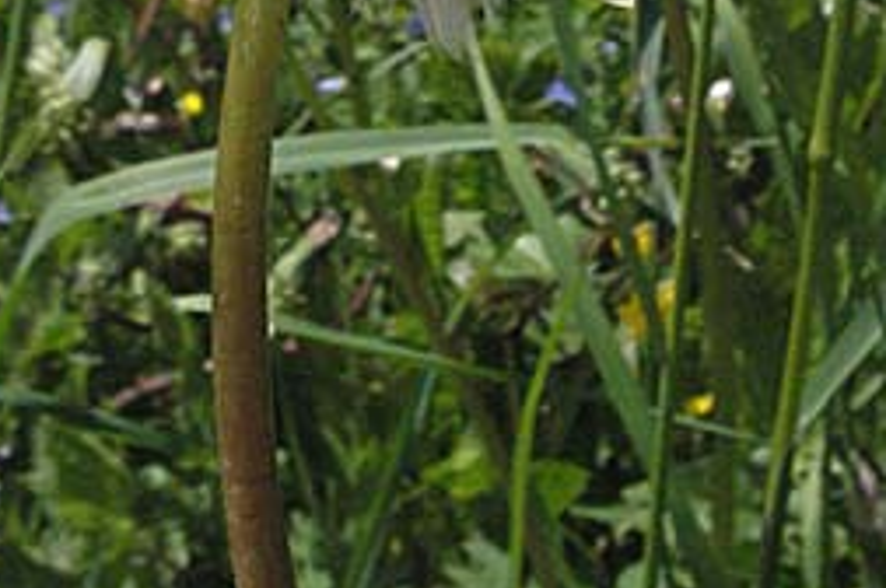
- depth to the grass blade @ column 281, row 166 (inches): 11.7
